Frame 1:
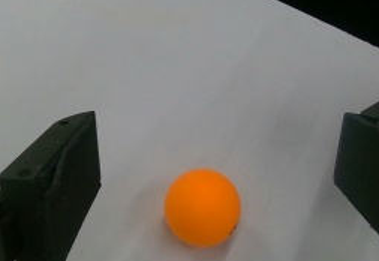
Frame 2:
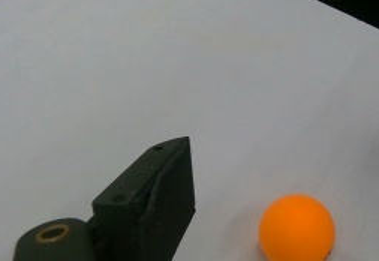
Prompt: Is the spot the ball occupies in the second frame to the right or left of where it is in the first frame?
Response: Right.

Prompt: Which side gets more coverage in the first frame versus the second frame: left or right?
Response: Right.

